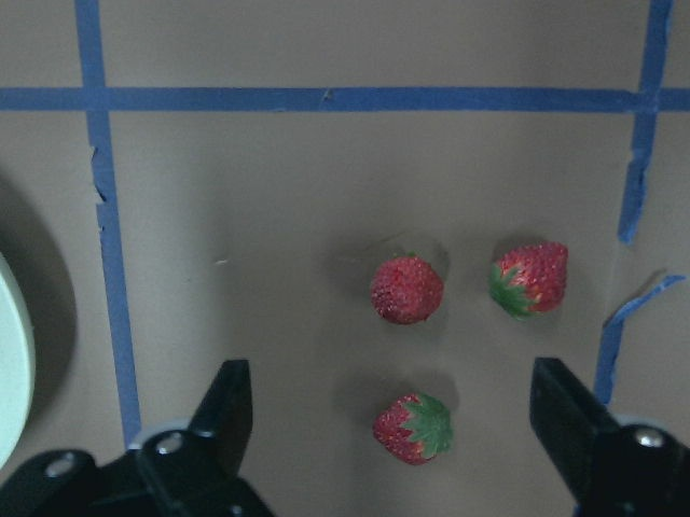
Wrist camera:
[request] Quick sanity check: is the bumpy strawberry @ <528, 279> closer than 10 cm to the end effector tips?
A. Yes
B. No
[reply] A
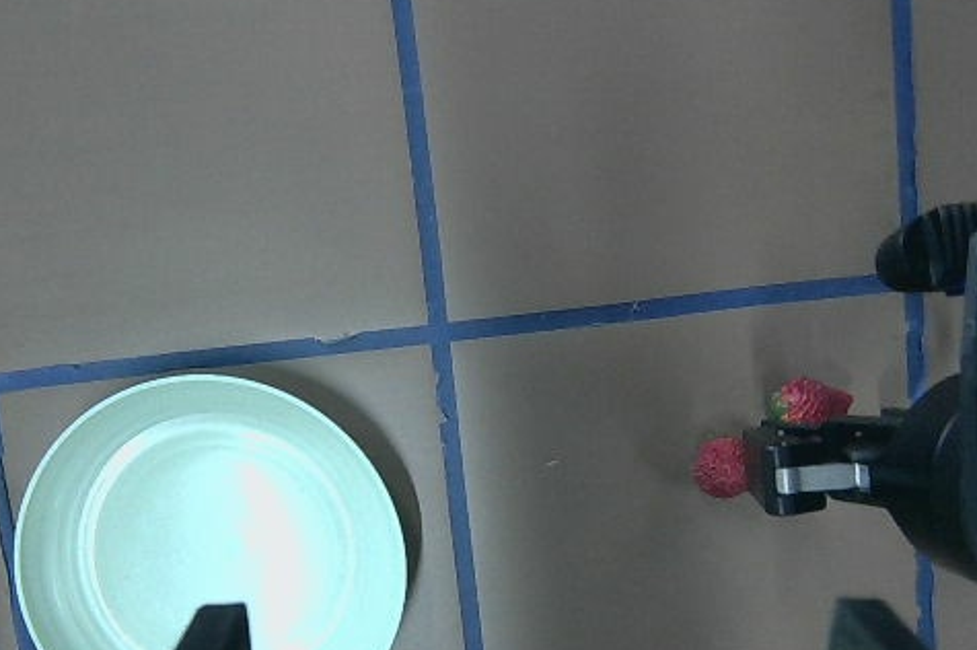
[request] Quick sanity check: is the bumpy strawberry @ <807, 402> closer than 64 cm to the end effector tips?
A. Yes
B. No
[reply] A
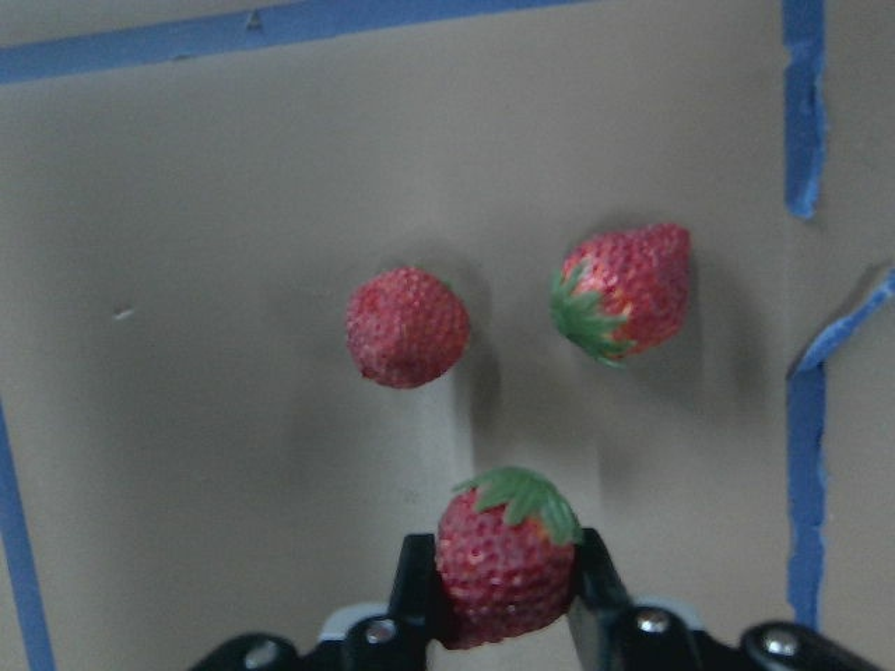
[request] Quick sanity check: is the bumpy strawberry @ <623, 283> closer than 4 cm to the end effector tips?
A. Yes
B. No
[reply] B
